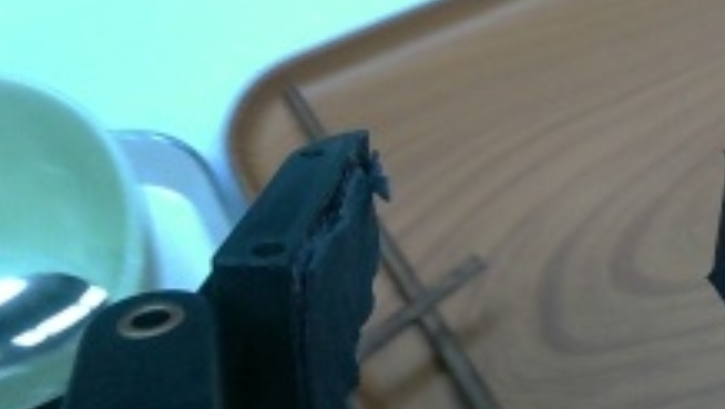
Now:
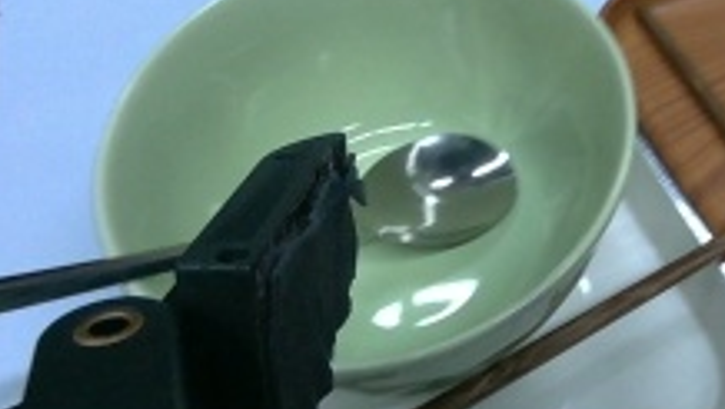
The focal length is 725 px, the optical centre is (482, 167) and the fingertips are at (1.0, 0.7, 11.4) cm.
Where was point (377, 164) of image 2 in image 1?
out of view
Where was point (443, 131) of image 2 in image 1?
[18, 273]
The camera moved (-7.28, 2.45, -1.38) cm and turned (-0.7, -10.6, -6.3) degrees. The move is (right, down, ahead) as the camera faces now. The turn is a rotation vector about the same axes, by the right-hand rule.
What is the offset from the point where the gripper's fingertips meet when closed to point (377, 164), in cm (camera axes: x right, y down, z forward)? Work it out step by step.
Match in image 1: out of view, so can't triangulate
Estimated depth ≈ 20.3 cm
Right of the camera = (x − centre x) × depth ÷ focal length = (377 − 482) × 20.3 ÷ 725 = -2.9 cm
Down from the camera = (y − centre y) × depth ÷ focal length = (164 − 167) × 20.3 ÷ 725 = -0.1 cm
From the fingertips = (right, down, depth) − fingertips = (-2.9, -0.1, 20.3) − (1.0, 0.7, 11.4) = (-3.9, -0.8, 8.9) cm
Between the fingers? no
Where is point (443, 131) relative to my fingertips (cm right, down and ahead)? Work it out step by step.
Match in image 1: (18, 273)
Lens distortion: small
Without the rotation = (18, 273) rotated by (0.7, 10.6, 6.3) degrees = (182, 215)
Disparity in x = 182 − 443 = -261 px
Pixels from centre = 182 − 482 = -300 px
Depth = (focal length × move right − pixels from centre × move ahead) ÷ disparity = (725 × (-7.28) − (-300) × (-1.38)) ÷ (-261) = (-5278 − 414) ÷ (-261) = -5692 ÷ (-261) = 21.8 cm
Right of the camera = (x − centre x) × depth ÷ focal length = (443 − 482) × 21.8 ÷ 725 = -1.2 cm
Down from the camera = (y − centre y) × depth ÷ focal length = (131 − 167) × 21.8 ÷ 725 = -1.1 cm
From the fingertips = (right, down, depth) − fingertips = (-1.2, -1.1, 21.8) − (1.0, 0.7, 11.4) = (-2.2, -1.8, 10.4) cm
Between the fingers? no
